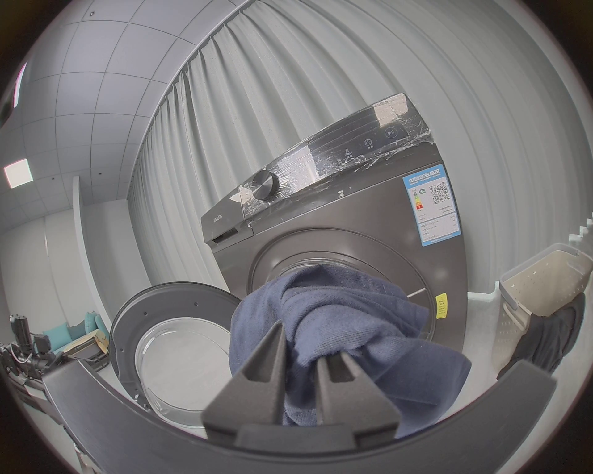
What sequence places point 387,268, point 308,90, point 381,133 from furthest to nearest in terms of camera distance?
point 308,90 → point 387,268 → point 381,133

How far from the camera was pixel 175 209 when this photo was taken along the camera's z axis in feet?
4.726

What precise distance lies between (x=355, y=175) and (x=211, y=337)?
1.569 ft

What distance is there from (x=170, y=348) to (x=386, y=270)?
514mm

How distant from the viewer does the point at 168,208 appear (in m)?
1.504

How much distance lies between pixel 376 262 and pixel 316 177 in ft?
0.581

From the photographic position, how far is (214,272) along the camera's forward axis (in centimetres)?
133.3

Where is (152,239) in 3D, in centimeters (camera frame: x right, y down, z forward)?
(-230.5, 4.1, 201.5)

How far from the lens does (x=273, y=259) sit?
0.365 metres

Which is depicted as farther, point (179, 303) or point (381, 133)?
point (179, 303)

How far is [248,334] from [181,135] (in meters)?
1.881

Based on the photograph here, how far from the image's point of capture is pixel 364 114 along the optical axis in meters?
0.204

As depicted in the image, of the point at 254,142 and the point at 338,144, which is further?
the point at 254,142

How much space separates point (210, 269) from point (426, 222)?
1.545 meters

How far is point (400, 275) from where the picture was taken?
0.241 m

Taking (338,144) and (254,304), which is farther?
(338,144)

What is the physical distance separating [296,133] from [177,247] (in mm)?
1724

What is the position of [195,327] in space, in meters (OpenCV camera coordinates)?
(-0.251, 0.226, 0.321)

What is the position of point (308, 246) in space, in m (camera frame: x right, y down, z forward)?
(0.021, 0.020, 0.314)

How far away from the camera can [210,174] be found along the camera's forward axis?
1.096 metres

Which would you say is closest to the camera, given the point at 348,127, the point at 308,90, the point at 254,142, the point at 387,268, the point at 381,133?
the point at 381,133

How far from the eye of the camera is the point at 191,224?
1337mm

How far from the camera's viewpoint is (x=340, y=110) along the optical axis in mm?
659
